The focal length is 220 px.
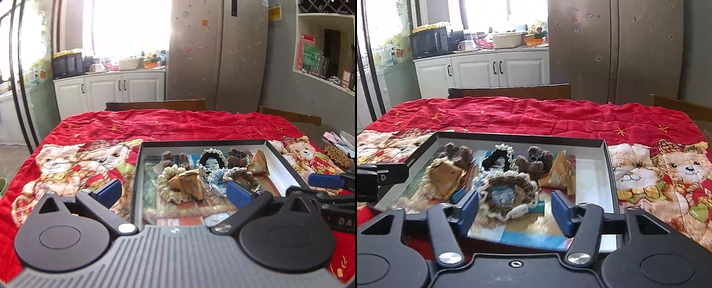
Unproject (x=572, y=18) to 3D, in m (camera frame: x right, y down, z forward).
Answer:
(0.246, -0.753, 1.160)

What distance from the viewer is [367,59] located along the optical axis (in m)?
1.357

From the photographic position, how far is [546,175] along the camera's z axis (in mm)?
320

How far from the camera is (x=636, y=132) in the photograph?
441 millimetres

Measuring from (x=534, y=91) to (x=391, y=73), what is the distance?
1791mm

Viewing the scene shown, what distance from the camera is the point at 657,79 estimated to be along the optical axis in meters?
1.233

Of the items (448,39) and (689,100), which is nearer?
(689,100)

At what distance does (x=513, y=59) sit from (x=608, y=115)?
1.382 m

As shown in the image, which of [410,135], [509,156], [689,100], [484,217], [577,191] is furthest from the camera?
[689,100]

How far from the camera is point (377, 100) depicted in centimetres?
154.6

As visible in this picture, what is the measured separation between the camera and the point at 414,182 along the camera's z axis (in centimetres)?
31.9

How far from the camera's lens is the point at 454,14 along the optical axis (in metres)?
1.904

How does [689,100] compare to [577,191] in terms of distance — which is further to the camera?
[689,100]

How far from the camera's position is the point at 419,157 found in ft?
1.152

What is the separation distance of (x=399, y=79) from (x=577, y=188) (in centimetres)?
221.7

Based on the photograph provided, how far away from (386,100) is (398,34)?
69.7 centimetres

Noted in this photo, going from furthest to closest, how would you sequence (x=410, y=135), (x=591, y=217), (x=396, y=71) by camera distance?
1. (x=396, y=71)
2. (x=410, y=135)
3. (x=591, y=217)

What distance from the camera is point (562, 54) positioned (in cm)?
129.1

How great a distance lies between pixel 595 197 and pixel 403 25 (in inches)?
93.82

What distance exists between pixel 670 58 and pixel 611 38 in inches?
16.93

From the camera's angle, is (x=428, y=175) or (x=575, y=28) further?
(x=575, y=28)

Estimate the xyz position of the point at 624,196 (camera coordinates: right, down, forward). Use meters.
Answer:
(0.130, 0.074, 0.292)

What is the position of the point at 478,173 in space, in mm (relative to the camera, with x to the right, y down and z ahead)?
(-88, 48, 340)
